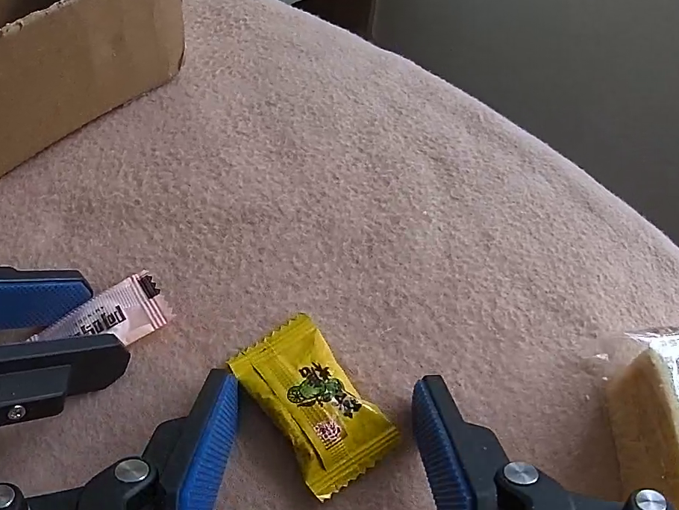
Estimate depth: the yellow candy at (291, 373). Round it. roughly 12 centimetres
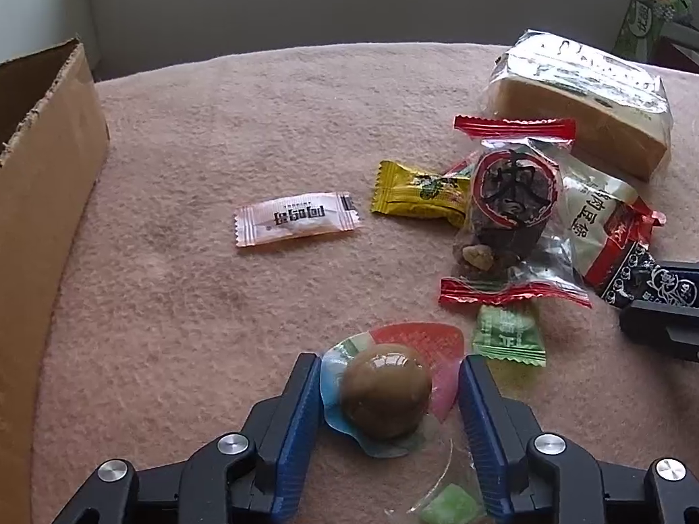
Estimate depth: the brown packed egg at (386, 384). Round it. roughly 11 centimetres
